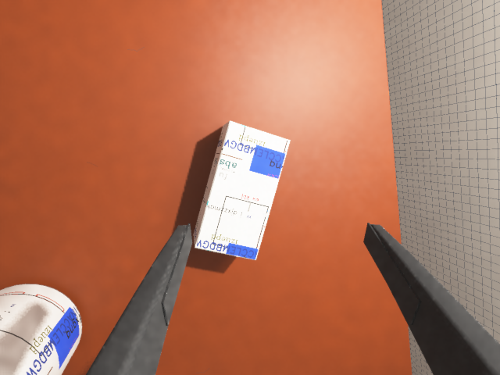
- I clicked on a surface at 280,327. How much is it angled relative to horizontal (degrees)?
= 0
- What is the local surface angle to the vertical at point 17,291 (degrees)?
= 0
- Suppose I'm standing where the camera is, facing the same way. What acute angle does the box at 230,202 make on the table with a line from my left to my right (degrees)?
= 74
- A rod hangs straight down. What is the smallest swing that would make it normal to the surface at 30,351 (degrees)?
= 90
